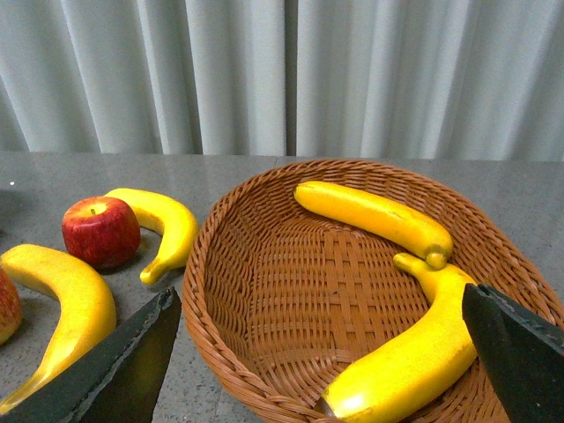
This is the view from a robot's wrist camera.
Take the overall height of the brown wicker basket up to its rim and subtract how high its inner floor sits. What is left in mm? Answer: 59 mm
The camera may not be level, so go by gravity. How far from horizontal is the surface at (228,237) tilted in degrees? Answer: 67 deg
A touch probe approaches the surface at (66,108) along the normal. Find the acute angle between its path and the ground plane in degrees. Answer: 2 deg
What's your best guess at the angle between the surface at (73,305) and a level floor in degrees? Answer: 9 deg
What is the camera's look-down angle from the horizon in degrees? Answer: 29 deg
